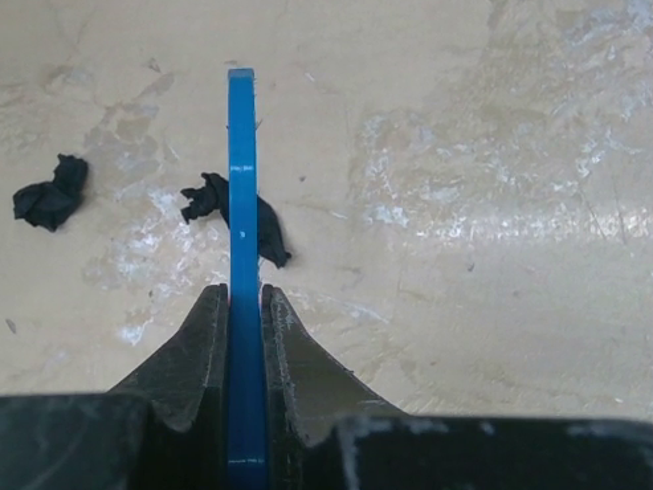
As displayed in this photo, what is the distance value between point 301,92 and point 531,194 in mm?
163

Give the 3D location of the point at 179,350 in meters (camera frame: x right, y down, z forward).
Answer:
(-0.026, 0.019, 0.099)

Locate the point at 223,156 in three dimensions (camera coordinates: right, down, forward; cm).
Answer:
(-7.5, -6.4, 40.8)

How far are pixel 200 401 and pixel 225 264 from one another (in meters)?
0.33

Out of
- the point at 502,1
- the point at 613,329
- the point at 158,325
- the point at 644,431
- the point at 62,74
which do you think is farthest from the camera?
the point at 62,74

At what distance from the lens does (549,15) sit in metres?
0.37

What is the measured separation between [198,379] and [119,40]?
41.8 cm

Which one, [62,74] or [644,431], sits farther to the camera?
[62,74]

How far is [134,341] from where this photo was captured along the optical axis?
1.351 ft

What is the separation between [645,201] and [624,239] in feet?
0.08

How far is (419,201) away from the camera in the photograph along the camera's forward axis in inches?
14.85

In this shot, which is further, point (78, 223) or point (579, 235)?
point (78, 223)

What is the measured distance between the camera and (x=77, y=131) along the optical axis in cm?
43.6

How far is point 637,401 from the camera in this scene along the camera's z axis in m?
0.34

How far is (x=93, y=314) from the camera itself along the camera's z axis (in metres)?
0.42

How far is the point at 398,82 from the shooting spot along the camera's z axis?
1.265 ft

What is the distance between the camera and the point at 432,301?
14.61 inches

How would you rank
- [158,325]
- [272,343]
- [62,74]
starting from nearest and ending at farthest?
[272,343] → [158,325] → [62,74]

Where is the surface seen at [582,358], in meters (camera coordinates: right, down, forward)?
(0.145, 0.065, 0.352)

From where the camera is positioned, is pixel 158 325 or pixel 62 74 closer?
pixel 158 325

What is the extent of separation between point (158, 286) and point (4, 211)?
159 mm

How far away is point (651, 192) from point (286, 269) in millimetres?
220

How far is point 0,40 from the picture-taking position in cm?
46.1
